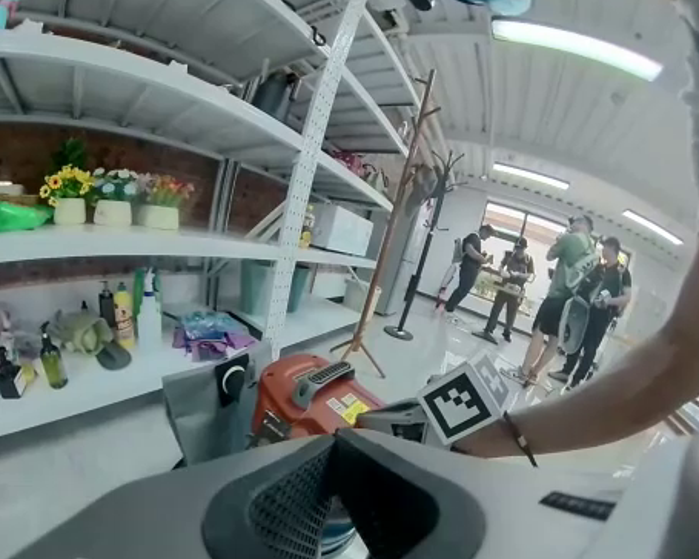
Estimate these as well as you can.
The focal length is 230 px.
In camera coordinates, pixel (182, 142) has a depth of 90.7 centimetres.
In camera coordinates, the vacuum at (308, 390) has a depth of 31.3 centimetres.
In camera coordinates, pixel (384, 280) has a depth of 259.2 centimetres.
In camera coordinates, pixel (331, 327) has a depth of 143.6 centimetres.
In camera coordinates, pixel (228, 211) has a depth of 122.7 centimetres.
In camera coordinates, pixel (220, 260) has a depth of 115.5 centimetres.
